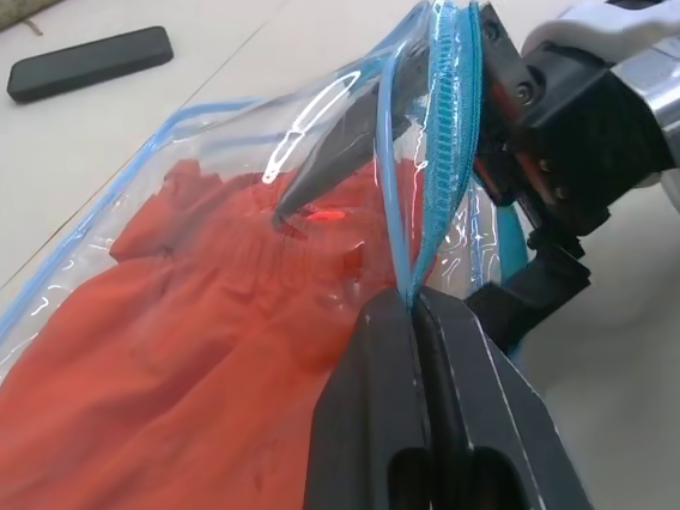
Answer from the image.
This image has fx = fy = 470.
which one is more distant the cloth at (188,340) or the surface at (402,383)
the cloth at (188,340)
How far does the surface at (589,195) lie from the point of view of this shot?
12.9 centimetres
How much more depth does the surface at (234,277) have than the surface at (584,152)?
4.6 centimetres
